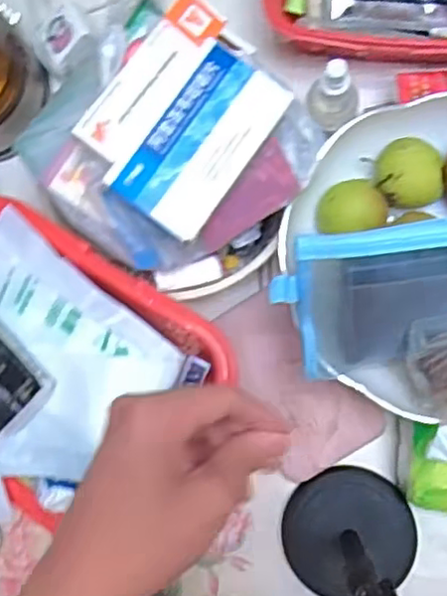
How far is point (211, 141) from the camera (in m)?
0.430
